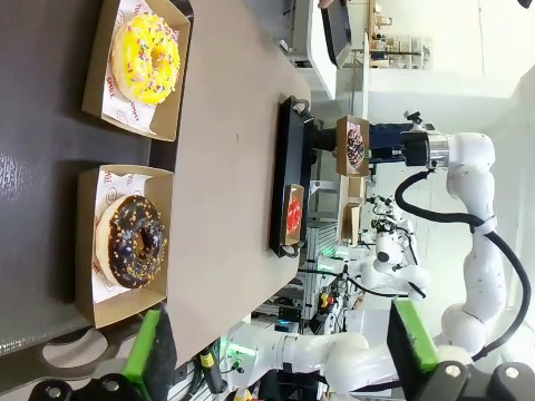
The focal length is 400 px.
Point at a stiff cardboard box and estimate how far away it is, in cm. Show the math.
Pixel: (346, 168)
Edges: (353, 117), (353, 176)
Apparent size = 176 - 117 = 59 px
Actual size ~ 14.7 cm
Depth = focal length * actual size / apparent size = 400 * 14.7 / 59 = 99.7 cm
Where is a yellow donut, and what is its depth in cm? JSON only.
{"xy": [145, 61], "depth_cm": 36.0}
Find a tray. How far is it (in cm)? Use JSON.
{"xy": [21, 139], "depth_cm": 26.7}
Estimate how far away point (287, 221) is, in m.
0.96
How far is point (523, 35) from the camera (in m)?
3.96
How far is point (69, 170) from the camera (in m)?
0.33
